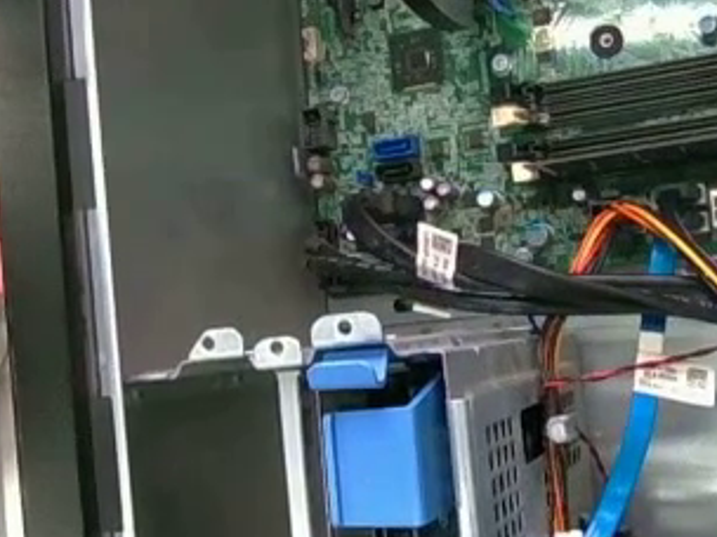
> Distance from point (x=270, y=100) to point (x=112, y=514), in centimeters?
17.4 cm.
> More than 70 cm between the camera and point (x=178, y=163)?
No.
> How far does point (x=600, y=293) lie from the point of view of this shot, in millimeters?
264 mm.
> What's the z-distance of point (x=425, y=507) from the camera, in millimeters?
205 mm.
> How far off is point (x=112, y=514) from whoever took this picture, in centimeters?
22.4 cm.
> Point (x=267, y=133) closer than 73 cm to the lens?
Yes.
